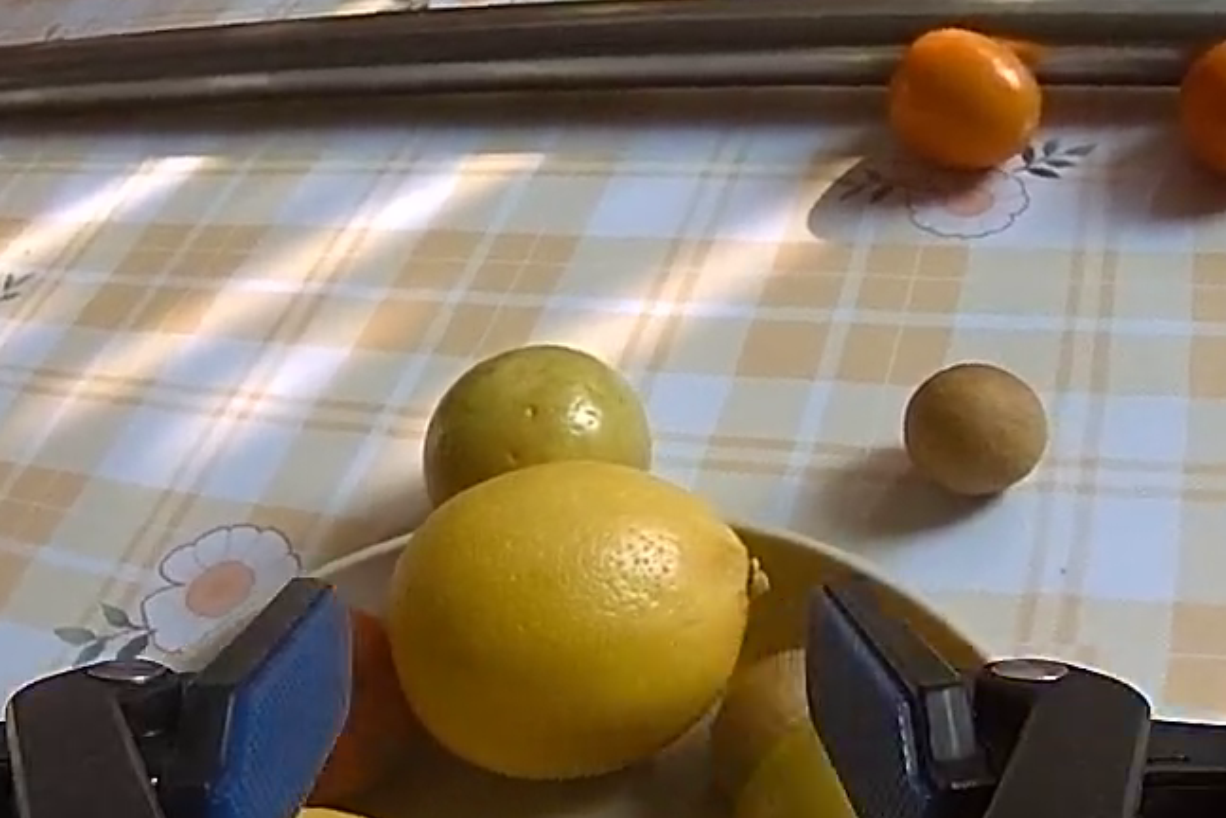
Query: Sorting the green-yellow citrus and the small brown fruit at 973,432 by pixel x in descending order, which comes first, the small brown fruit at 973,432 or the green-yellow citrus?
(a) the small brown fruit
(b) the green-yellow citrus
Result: a
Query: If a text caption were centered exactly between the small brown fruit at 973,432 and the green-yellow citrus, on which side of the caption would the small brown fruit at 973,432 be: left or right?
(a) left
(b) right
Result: b
